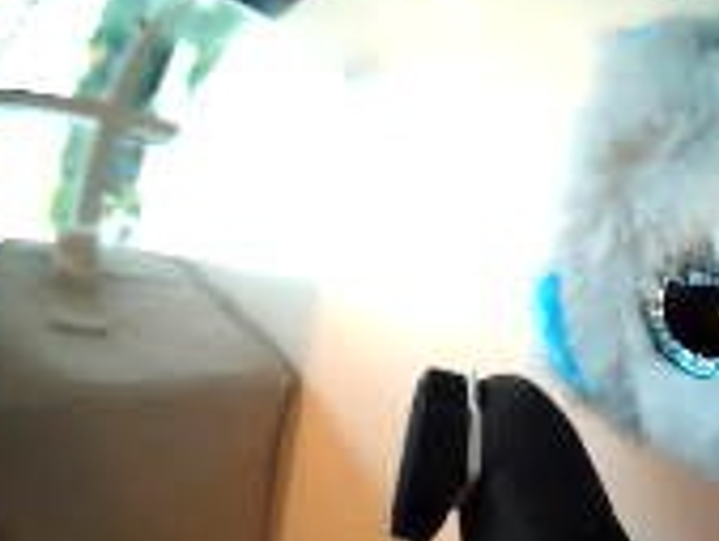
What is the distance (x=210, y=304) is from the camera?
0.663 ft

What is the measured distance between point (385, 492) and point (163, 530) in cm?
10.2

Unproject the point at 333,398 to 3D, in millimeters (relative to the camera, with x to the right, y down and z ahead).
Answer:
(-13, 60, 149)

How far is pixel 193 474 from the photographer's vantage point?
0.12m

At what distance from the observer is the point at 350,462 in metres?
0.14

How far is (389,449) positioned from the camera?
129 mm

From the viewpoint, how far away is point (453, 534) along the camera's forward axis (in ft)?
0.34

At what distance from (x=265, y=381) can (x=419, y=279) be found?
3.34 inches

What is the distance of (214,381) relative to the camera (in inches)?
4.96

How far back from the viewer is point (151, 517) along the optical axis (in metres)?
0.10

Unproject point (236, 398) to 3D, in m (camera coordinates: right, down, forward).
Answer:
(-0.055, 0.055, 0.135)

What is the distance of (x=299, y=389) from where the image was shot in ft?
0.53

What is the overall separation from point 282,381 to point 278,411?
1.6 cm

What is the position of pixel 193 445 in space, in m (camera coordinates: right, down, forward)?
(-0.071, 0.070, 0.119)

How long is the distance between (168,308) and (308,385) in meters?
0.09

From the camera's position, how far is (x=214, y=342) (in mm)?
154

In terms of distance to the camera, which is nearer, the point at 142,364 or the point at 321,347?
the point at 142,364

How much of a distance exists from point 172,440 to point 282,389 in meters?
0.06

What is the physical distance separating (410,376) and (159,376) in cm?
9.7
